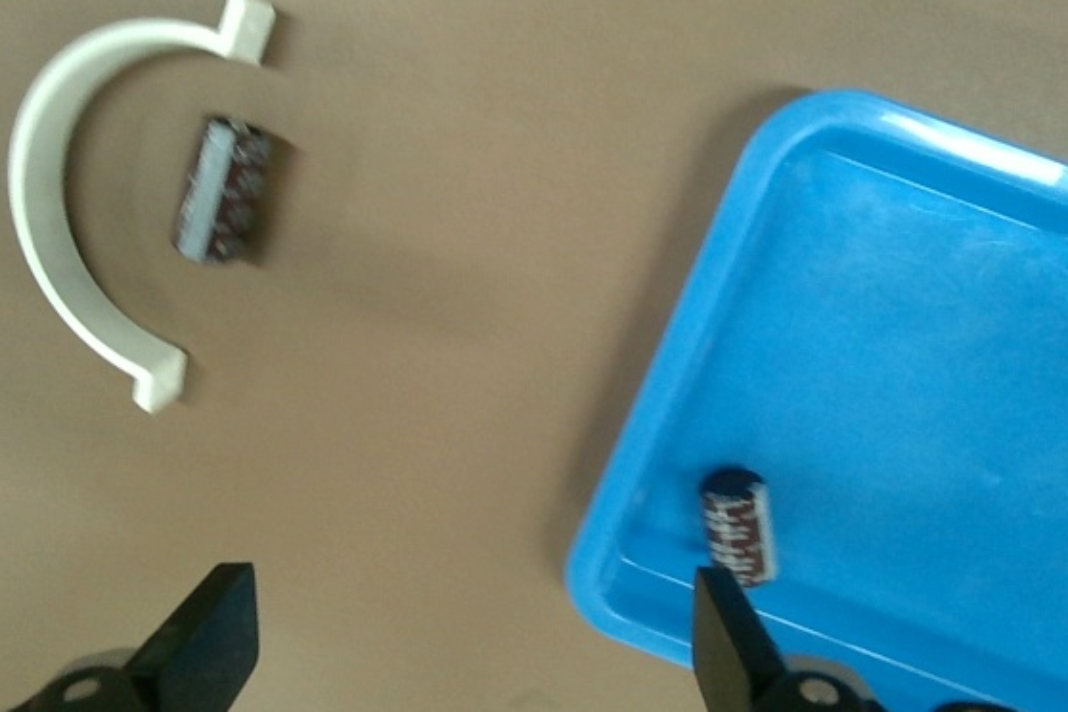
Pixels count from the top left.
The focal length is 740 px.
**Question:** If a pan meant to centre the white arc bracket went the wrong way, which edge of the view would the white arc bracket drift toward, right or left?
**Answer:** left

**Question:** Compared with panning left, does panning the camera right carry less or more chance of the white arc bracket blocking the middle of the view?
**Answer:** less

